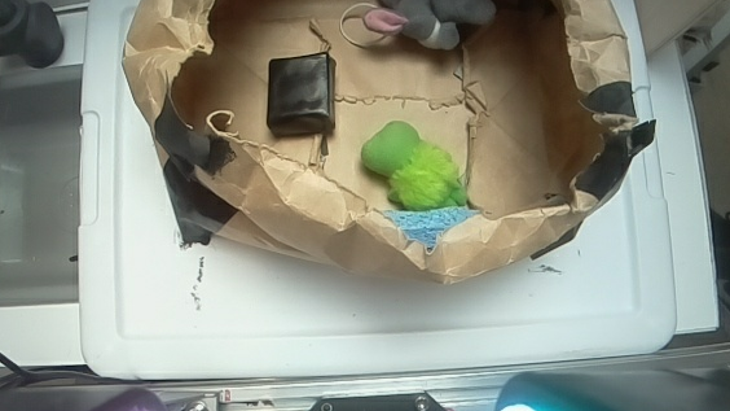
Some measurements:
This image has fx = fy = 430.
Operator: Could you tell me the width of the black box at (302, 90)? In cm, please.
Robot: Around 4.3cm, I'd say.
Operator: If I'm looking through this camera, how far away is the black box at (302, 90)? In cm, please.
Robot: 27.2cm.
